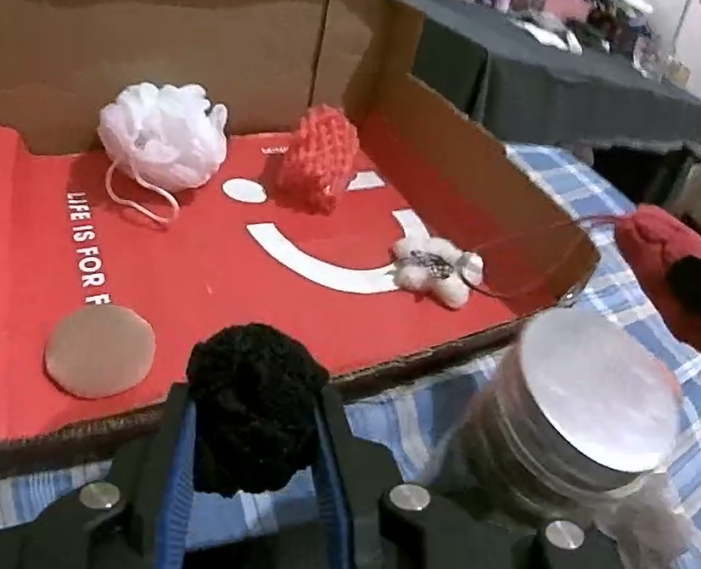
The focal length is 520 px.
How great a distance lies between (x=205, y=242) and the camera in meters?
0.31

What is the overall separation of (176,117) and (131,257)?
93 mm

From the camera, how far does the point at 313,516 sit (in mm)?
206

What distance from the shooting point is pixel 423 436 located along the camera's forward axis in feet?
0.82

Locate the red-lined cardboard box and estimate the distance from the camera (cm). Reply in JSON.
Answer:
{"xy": [14, 274], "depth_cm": 23.7}

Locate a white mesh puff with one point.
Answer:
(163, 134)

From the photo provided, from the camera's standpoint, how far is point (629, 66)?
126.9cm

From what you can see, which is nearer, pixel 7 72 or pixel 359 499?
pixel 359 499

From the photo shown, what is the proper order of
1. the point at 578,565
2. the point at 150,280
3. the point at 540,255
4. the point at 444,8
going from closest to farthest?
the point at 578,565, the point at 150,280, the point at 540,255, the point at 444,8

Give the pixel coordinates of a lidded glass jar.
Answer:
[574, 426]

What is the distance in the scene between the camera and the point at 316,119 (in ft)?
1.18

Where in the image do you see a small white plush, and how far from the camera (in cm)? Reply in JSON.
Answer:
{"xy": [434, 270], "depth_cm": 32.7}

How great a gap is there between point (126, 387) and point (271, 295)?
0.334ft

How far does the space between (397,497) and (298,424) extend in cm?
3.3

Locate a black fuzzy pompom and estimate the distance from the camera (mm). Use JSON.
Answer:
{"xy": [256, 415], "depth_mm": 107}

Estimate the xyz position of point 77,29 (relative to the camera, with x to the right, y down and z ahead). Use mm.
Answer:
(-178, -175, 286)

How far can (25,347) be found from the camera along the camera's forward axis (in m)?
0.21

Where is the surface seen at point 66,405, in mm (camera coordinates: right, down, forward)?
(-125, 56, 204)

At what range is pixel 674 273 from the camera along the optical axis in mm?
174

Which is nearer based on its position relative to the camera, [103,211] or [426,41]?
[103,211]

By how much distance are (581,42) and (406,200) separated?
1.21 metres

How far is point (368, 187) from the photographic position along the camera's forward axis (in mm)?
410
